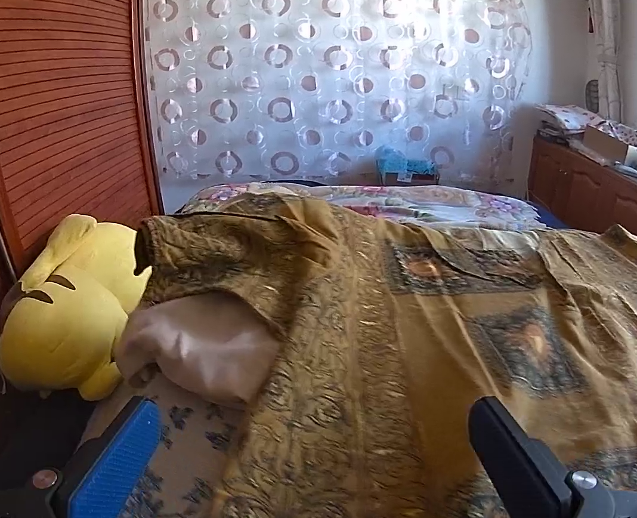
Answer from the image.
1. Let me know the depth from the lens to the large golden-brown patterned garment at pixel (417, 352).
Roughly 10.3 in
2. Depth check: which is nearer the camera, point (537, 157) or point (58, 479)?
Point (58, 479)
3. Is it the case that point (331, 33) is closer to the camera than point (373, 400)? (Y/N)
N
